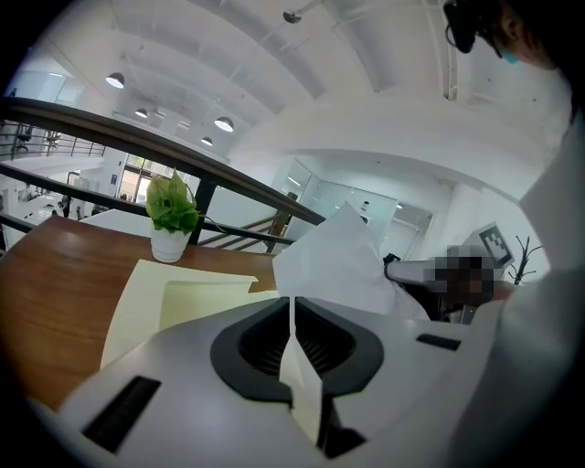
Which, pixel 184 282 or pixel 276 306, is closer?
pixel 276 306

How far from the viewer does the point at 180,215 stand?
243 mm

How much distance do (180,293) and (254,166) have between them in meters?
4.119

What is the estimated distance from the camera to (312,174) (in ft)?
13.440

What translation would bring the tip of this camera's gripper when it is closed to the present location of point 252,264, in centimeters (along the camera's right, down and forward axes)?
(-14.8, 6.8, 37.4)

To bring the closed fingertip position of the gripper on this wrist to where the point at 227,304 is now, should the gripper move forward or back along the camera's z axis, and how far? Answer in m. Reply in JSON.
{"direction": "forward", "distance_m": 0.143}

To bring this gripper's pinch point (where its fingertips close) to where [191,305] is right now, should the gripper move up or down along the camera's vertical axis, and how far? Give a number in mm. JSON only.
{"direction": "down", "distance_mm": 84}

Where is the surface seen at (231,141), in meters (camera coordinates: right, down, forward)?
(-2.336, -3.544, 4.607)

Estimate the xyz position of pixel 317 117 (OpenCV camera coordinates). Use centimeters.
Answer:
(53.5, -232.1, 231.2)

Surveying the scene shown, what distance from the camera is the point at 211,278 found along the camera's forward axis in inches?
9.31

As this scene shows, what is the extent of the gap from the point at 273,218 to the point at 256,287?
2.260m

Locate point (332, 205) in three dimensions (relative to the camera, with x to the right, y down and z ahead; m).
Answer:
(1.221, -0.783, 3.986)

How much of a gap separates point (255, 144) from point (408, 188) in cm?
426.6

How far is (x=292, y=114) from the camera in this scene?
2.861 meters

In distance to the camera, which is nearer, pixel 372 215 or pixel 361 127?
pixel 361 127

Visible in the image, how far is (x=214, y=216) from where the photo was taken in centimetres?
182.6

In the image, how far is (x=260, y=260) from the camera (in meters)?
0.549

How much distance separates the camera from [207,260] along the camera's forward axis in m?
0.373

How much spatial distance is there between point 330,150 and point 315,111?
1271 millimetres

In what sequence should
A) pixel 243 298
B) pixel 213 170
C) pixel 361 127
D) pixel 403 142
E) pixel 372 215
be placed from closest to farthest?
pixel 243 298 → pixel 213 170 → pixel 403 142 → pixel 361 127 → pixel 372 215

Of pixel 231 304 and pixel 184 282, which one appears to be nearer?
pixel 184 282

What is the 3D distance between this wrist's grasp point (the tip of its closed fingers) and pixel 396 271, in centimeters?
12.9

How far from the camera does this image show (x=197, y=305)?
212mm

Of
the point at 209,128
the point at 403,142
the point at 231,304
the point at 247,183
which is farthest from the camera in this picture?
the point at 209,128

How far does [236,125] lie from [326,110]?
3320mm

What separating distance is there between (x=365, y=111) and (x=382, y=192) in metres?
1.971

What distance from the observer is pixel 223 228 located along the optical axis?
532 millimetres
